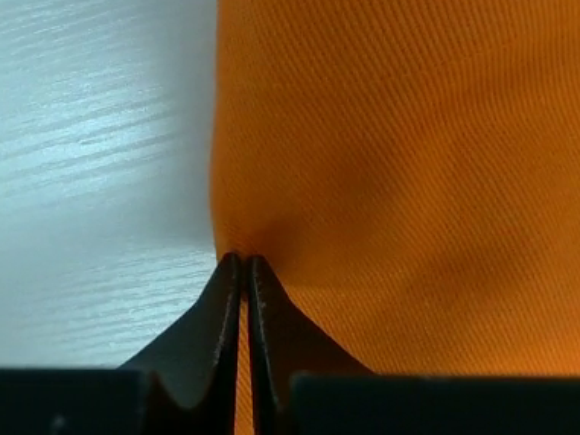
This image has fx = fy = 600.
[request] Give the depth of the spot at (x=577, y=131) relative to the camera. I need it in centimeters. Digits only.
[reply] 14
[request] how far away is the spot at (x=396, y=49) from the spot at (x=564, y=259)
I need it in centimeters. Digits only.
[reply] 7
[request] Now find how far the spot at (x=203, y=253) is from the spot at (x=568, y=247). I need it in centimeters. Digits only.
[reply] 9
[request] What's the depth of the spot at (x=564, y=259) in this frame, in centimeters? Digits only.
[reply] 15
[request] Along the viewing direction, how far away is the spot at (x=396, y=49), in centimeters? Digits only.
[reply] 13
